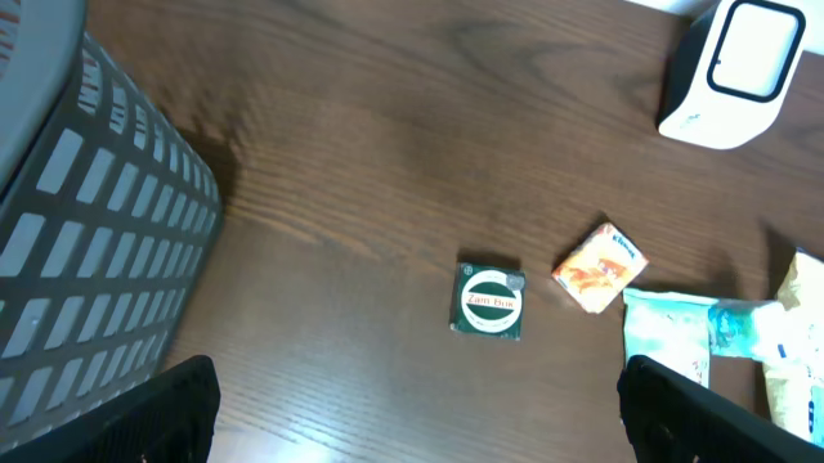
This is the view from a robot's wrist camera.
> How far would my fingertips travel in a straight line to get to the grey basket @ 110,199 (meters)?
Looks like 0.200 meters.
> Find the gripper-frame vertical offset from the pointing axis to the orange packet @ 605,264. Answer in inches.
It's 5.0 inches down.
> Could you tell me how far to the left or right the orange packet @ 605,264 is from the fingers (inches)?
Around 7.0 inches right.
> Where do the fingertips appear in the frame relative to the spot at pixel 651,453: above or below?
In the frame, the fingertips are above the spot at pixel 651,453.
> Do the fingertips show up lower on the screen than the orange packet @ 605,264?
Yes.
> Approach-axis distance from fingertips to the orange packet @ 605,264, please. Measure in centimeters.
26.6 centimeters more.
